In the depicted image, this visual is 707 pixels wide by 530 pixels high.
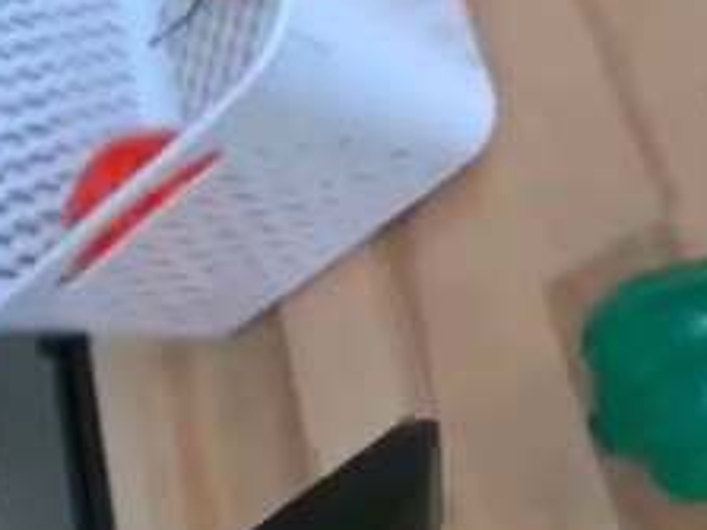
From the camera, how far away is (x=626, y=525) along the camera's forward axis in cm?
23.1

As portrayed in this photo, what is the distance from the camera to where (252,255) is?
11.31 inches

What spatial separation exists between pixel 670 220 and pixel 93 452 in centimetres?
23.1

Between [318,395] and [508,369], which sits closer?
[508,369]

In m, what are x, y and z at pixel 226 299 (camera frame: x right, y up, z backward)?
(-0.035, -0.010, -0.308)

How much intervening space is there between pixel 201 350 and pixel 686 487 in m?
0.19

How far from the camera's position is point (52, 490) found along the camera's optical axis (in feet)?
6.36

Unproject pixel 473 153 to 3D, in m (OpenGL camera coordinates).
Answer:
(0.033, 0.030, -0.274)

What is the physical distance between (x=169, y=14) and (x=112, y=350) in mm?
123

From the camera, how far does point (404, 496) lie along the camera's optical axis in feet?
0.28

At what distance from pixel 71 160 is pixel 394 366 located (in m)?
0.13

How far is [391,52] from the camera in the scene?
0.24 m

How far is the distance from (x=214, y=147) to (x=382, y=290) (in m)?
0.08

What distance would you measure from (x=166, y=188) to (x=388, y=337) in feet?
0.27

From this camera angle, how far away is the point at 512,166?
0.27 metres

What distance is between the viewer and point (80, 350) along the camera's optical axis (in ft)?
1.30

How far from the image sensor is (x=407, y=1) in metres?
0.26

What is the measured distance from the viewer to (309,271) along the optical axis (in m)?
0.31

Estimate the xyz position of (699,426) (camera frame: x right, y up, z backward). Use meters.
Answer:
(0.065, -0.030, -0.184)
